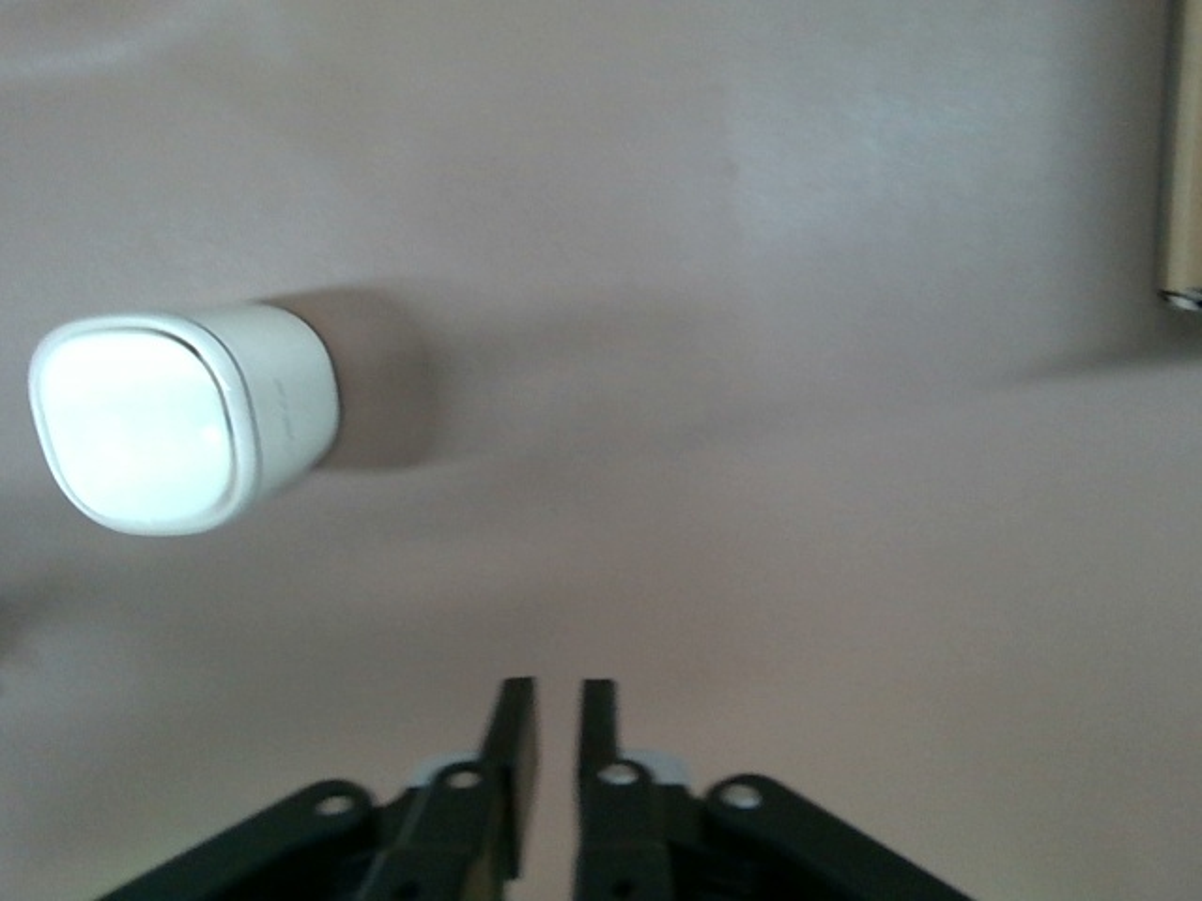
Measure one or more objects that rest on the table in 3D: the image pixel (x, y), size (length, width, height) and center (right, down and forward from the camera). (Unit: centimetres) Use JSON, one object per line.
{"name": "white plastic container", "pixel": [149, 423], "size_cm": [12.5, 12.2, 14.2], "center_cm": [-25.4, -3.0, 47.7]}

